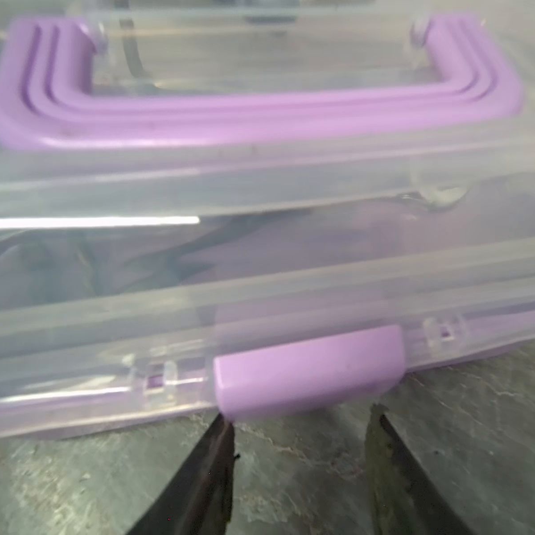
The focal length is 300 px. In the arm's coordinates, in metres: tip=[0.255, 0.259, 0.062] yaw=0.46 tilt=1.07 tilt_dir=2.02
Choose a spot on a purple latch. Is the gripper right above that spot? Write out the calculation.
Purple latch: at (43, 106)
Where the gripper would land: (297, 433)
Offset right in the image ≈ -0.062 m
Offset up in the image ≈ 0.054 m
Image right, in the arm's axes = (cos(yaw), sin(yaw)) = (cos(0.46), sin(0.46)) = (0.896, 0.444)
Image up, in the arm's axes = (-sin(yaw), cos(yaw)) = (-0.444, 0.896)
Move = offset right × image right + offset up × image up = -0.062 × (0.896, 0.444) + 0.054 × (-0.444, 0.896) = (-0.080, 0.021) m
New position = tip + move = (0.255, 0.259) + (-0.080, 0.021) = (0.175, 0.280) m
Length of the move = √((-0.080)² + 0.021²) = 0.083 m
Lined up (within 0.02 m)? 0.083 ≥ 0.02, so no
